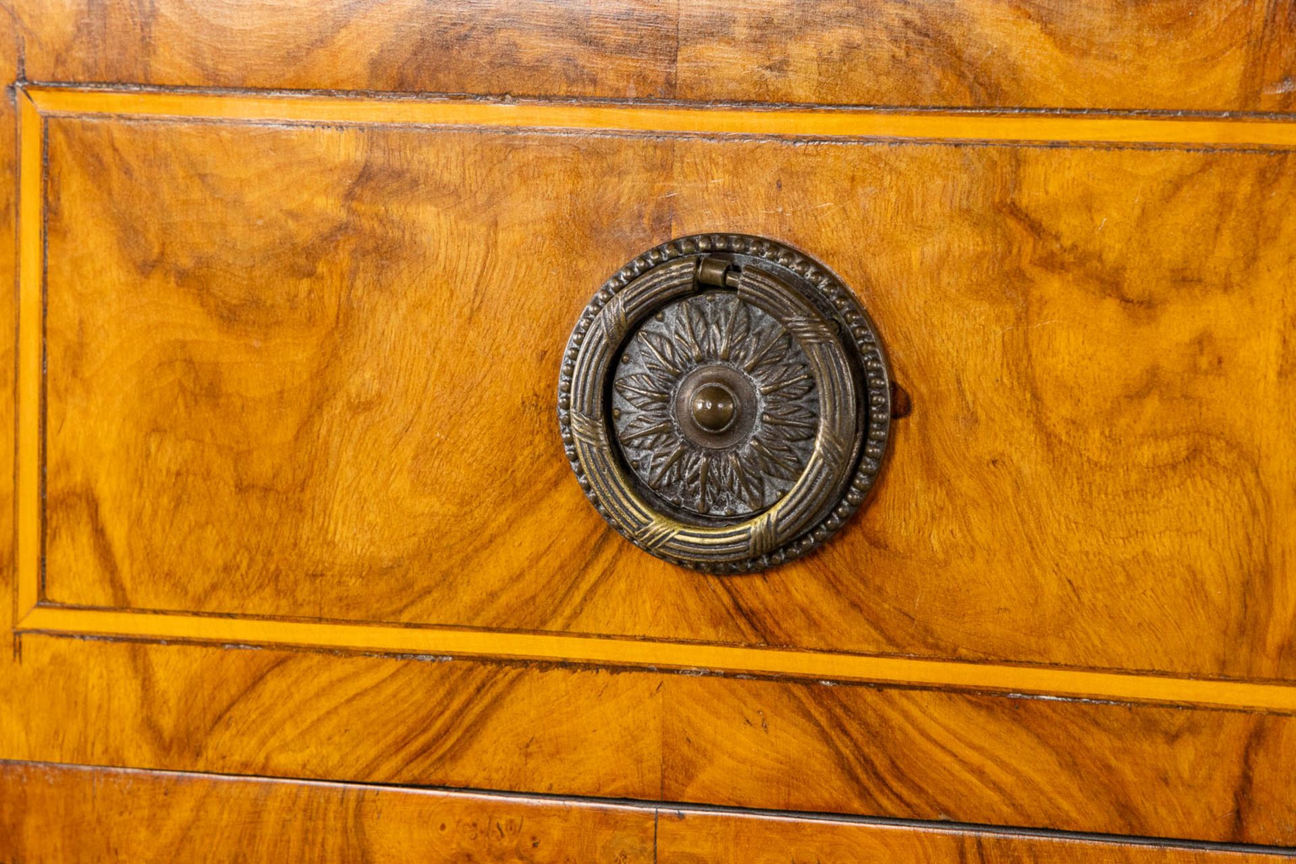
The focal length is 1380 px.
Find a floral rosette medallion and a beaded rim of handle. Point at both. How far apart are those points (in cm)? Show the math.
Floral rosette medallion: pixel (725, 403), depth ~ 24.6 cm
Beaded rim of handle: pixel (831, 369), depth ~ 24.5 cm
Difference across the image ~ 2.0 cm
Depth difference = 24.6 - 24.5 = 0.1 cm
Straight-line distance = sqrt(difference across the image**2 + depth difference**2) = sqrt(2.0**2 + 0.1**2) = 2.0 cm
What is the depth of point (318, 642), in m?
0.263
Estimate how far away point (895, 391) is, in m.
0.249
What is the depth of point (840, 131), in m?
0.247
